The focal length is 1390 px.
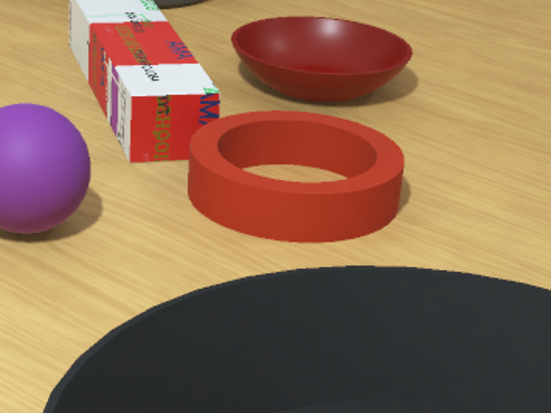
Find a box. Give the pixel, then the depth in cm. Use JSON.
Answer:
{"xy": [140, 72], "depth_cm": 70.7}

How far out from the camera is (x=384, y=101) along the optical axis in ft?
2.625

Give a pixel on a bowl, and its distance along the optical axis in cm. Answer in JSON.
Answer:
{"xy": [322, 55], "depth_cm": 84.2}

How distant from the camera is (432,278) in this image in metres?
0.509

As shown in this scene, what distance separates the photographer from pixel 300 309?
1.640 ft

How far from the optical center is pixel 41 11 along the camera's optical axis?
0.907m

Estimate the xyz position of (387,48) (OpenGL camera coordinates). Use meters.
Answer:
(0.065, 0.092, -0.827)

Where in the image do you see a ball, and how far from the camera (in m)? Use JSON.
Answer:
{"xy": [25, 168], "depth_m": 0.580}

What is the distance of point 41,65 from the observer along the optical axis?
2.668ft

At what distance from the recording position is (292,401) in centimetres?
49.5

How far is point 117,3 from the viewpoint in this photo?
2.659 ft

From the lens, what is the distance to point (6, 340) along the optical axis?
1.737ft
